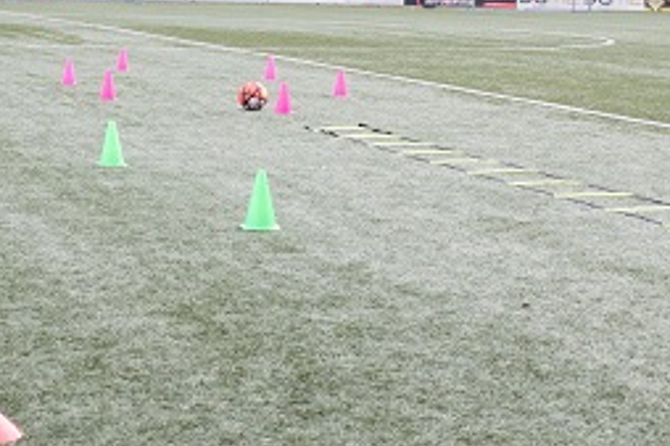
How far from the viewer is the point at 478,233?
8810 millimetres

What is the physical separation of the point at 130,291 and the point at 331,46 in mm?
23661

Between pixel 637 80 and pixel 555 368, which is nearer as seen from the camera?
pixel 555 368

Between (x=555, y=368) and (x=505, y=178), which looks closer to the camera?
(x=555, y=368)

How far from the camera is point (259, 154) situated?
12367mm

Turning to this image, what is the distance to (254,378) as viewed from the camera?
5553 millimetres

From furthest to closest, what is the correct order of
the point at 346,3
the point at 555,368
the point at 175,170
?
the point at 346,3
the point at 175,170
the point at 555,368

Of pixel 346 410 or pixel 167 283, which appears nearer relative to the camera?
pixel 346 410

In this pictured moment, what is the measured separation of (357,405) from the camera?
5.26 metres

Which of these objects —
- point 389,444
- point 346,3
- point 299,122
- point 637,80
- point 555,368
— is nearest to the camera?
point 389,444

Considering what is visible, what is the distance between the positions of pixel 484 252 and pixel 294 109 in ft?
27.3

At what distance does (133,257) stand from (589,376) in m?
2.98

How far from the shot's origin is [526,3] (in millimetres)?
71617

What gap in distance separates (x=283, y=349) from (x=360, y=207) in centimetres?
382

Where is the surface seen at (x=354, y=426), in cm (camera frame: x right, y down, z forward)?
(6, 67, 502)

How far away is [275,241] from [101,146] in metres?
4.60

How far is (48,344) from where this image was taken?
19.7ft

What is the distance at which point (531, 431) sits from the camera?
4.99 m

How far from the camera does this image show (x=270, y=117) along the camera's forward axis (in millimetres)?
15430

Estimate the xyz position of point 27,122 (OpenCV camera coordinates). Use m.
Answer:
(-2.95, -0.96, 14.38)

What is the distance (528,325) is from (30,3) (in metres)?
52.5

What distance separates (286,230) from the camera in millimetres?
8751

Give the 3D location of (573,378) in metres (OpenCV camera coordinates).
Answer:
(0.88, 0.57, 5.64)
